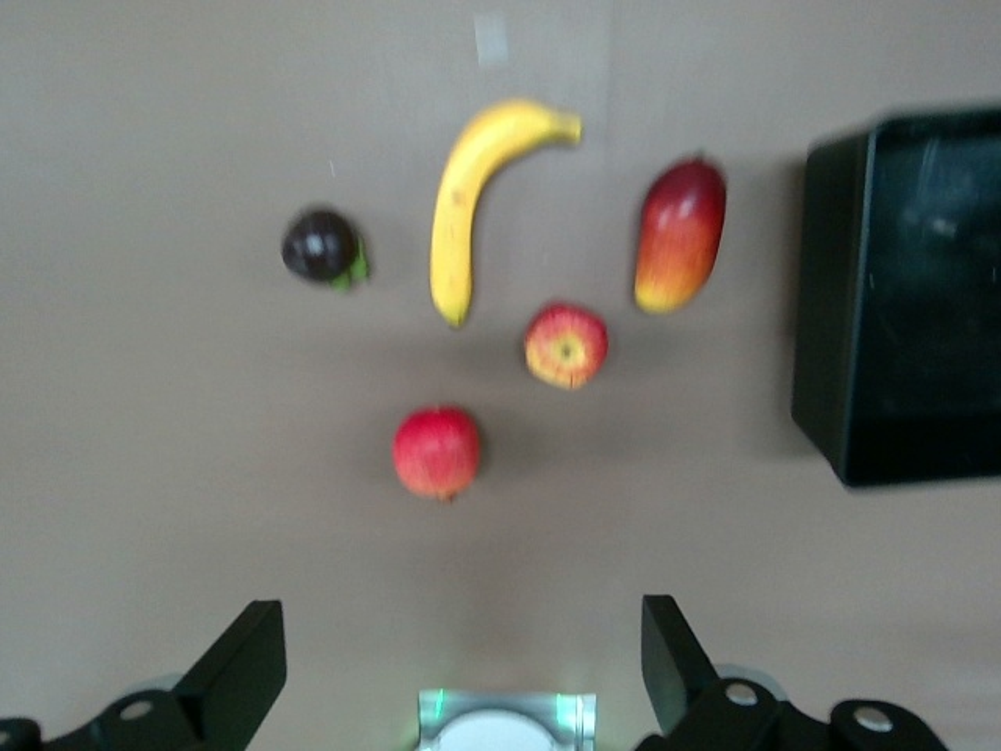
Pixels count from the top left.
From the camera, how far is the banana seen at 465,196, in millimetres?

Approximately 471mm.

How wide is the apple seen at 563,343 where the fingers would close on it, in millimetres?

Approximately 65mm.

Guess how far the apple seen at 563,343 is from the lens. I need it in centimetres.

Approximately 47.7cm.

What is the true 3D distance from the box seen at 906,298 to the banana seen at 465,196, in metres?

Approximately 0.375m.

